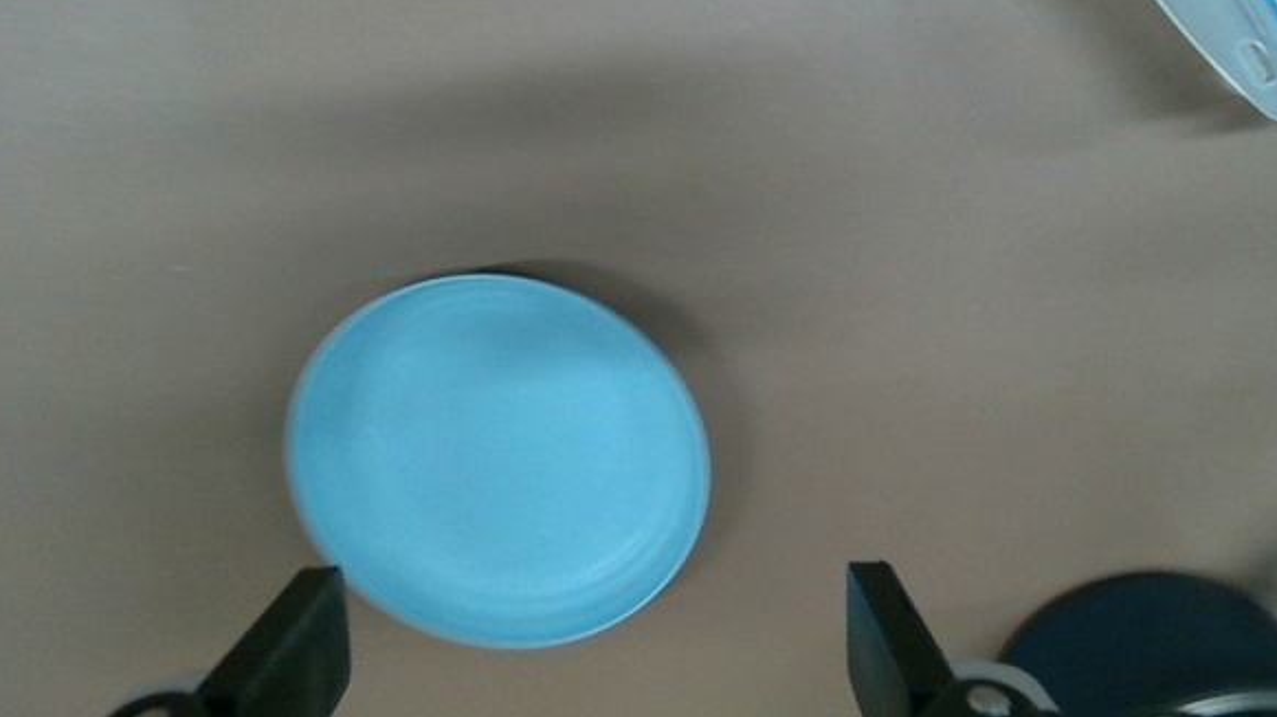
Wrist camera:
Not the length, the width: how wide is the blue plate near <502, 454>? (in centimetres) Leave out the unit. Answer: 20.6
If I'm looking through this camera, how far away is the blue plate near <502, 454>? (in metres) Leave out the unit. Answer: 0.424
